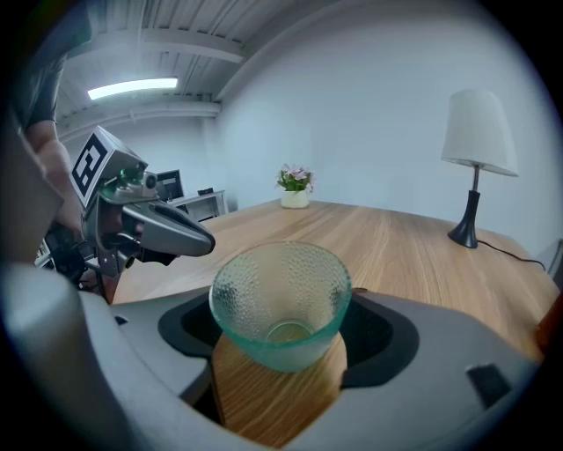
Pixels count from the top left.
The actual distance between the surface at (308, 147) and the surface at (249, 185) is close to 1168 millimeters.
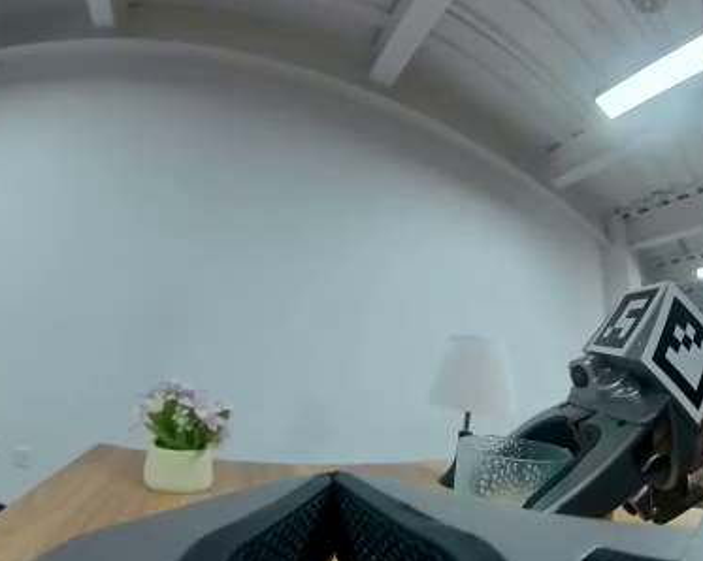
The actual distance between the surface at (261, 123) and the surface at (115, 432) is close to 1559 millimeters.
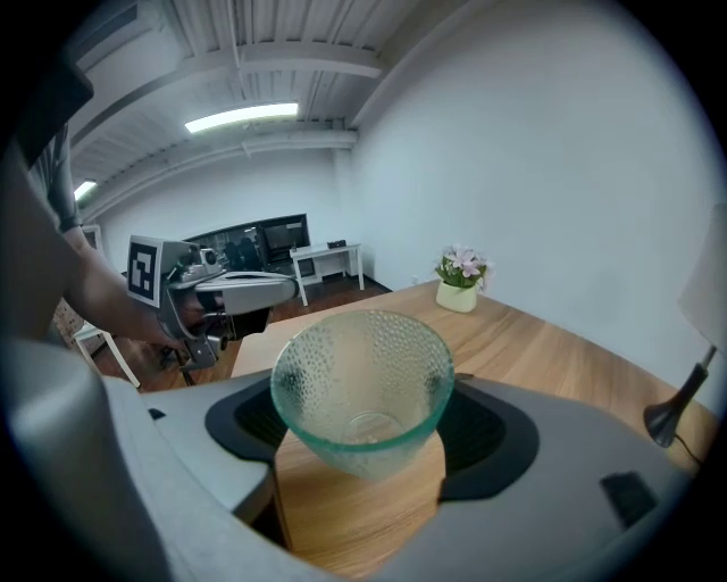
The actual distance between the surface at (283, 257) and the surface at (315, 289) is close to 950 millimeters.
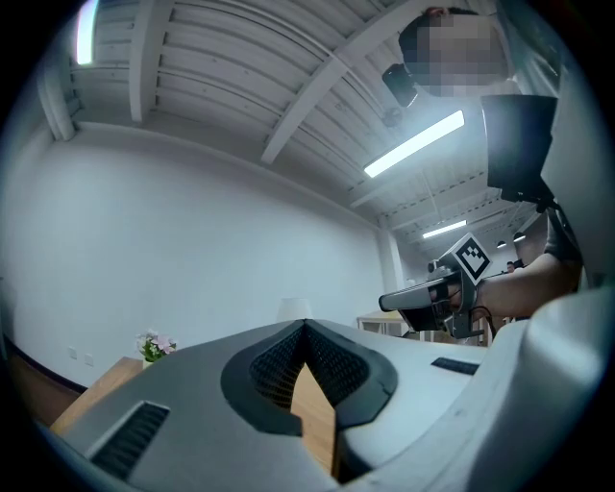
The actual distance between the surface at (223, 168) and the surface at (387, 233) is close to 3294 millimeters.
